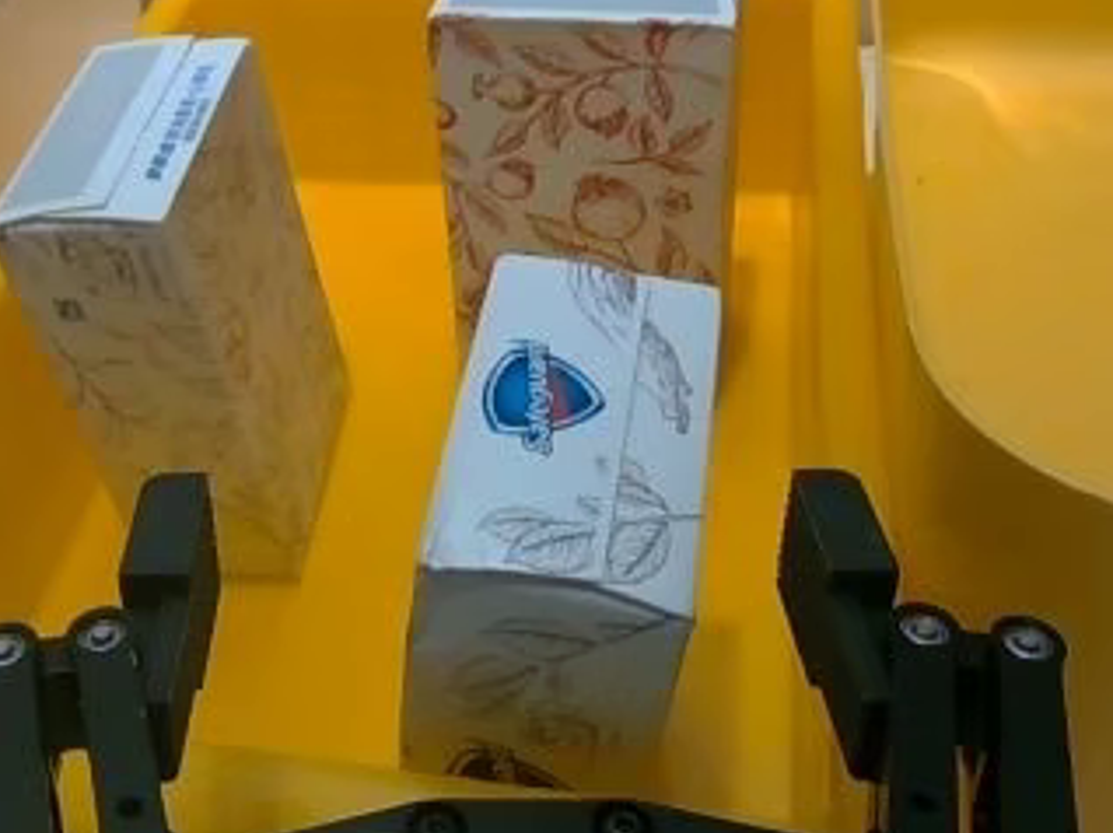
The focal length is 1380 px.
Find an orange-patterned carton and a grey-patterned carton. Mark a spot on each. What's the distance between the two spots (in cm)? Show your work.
Orange-patterned carton: pixel (579, 64), depth ~ 27.6 cm
Grey-patterned carton: pixel (558, 589), depth ~ 16.5 cm
Difference across the image ~ 7.9 cm
Depth difference = 27.6 - 16.5 = 11.1 cm
Straight-line distance = sqrt(difference across the image**2 + depth difference**2) = sqrt(7.9**2 + 11.1**2) = 13.6 cm
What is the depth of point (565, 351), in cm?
19.3
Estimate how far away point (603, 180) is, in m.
0.290
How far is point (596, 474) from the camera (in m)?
0.176
